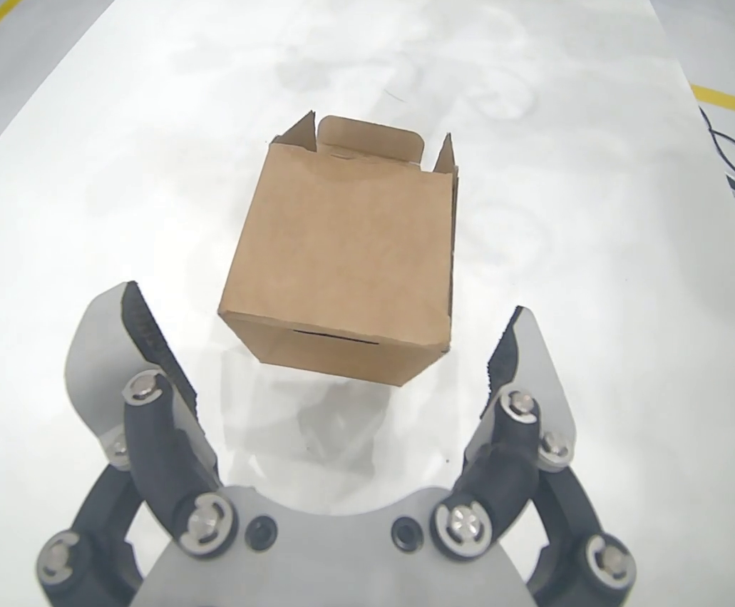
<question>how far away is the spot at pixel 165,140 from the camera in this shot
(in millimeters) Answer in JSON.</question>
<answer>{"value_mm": 237}</answer>
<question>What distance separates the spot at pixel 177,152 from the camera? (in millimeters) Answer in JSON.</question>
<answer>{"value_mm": 234}</answer>
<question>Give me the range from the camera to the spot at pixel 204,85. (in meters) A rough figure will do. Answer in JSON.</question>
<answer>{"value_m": 0.26}</answer>
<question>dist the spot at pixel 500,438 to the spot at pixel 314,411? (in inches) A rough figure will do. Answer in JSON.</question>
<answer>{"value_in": 5}</answer>
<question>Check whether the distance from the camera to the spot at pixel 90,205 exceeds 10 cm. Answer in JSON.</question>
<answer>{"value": true}</answer>
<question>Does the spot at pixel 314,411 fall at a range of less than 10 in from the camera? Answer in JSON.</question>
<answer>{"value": true}</answer>
